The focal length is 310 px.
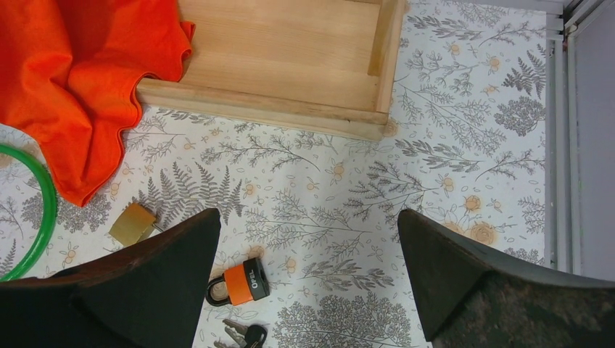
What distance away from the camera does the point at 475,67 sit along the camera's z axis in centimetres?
43.7

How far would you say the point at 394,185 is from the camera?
0.40 metres

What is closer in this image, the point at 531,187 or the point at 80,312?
the point at 80,312

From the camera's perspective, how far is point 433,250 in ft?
0.35

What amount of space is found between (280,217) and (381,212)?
125 millimetres

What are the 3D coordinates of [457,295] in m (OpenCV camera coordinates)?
(0.043, 0.034, 0.090)

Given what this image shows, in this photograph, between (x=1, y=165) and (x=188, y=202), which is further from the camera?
(x=1, y=165)

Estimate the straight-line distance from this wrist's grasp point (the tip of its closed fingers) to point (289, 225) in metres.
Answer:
0.24

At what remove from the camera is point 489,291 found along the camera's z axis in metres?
0.07

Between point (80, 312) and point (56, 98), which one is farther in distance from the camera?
point (56, 98)

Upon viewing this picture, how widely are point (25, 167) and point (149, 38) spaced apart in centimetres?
24.9

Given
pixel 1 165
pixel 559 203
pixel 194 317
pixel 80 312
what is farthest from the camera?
pixel 1 165

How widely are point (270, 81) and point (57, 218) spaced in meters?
0.33

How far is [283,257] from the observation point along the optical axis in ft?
1.24

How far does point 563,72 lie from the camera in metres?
0.43

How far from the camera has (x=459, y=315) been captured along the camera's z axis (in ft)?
0.29

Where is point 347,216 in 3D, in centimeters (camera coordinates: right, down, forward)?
(4.6, 4.8, 38.8)

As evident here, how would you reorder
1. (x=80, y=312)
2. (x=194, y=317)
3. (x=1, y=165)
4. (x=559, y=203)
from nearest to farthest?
(x=80, y=312) → (x=194, y=317) → (x=559, y=203) → (x=1, y=165)

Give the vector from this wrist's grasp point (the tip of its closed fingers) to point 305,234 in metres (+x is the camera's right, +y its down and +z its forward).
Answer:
(-0.005, 0.051, 0.235)

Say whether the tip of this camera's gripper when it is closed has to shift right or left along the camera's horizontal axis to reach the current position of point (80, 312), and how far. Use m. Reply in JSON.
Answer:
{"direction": "left", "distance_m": 0.044}

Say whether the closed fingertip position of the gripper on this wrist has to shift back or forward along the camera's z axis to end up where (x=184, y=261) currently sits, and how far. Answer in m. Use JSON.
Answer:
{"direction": "back", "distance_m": 0.039}

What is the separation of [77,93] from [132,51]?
99mm

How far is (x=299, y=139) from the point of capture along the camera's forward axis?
0.42 metres

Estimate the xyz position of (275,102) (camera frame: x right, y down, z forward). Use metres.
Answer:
(-0.042, -0.090, 0.376)

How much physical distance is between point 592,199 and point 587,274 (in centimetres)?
9.1

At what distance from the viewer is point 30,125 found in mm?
421

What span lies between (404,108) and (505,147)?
13.8 centimetres
